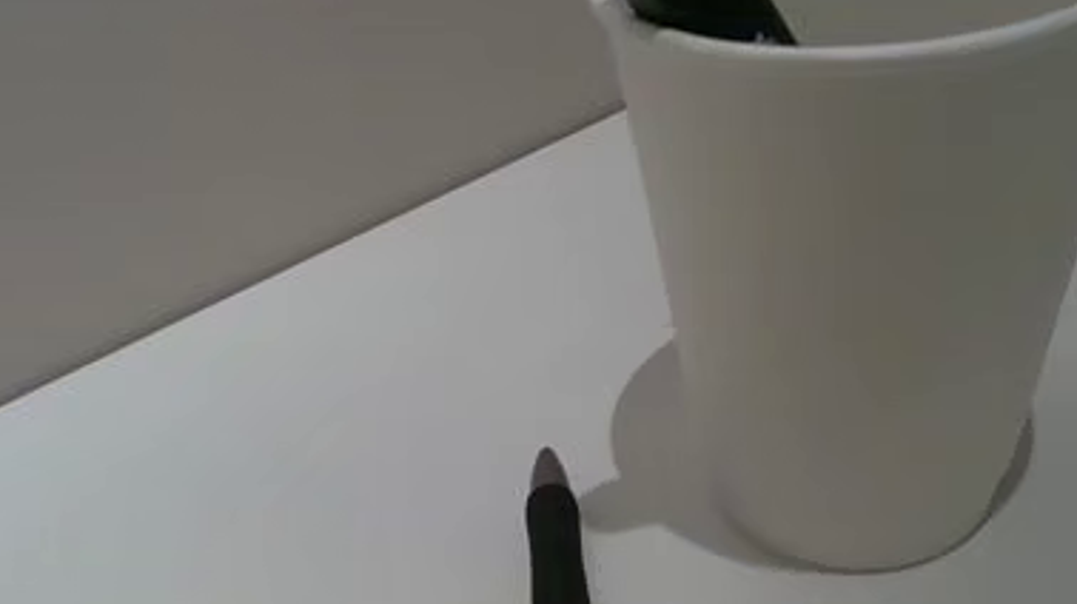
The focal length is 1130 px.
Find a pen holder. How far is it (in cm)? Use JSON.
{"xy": [878, 212], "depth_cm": 16.8}
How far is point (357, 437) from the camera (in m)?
0.29
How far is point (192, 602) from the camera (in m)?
0.26
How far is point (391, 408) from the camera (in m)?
0.30
